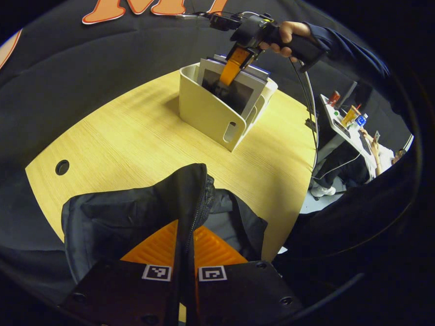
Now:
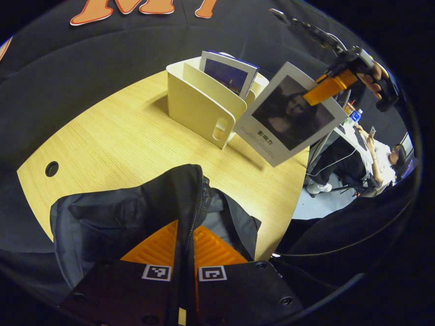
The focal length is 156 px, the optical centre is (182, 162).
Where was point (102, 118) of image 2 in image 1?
[113, 117]
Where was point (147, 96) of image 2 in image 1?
[158, 96]
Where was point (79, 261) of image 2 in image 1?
[89, 259]
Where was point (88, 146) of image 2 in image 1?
[99, 145]
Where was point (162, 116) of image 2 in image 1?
[173, 117]
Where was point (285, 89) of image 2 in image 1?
moved
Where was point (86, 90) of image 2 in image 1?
[97, 90]
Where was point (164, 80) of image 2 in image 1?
[175, 82]
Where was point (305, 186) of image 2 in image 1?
[309, 189]
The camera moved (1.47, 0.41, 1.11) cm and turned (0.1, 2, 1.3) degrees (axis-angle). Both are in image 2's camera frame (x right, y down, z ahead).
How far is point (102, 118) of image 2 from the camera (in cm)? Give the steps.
Match in image 1: (113, 117)
Lens distortion: too large to triangulate
Depth by eye ≈ 48.6 cm
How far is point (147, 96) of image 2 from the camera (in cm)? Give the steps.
Match in image 1: (158, 96)
Lens distortion: too large to triangulate
Depth by eye ≈ 55.7 cm
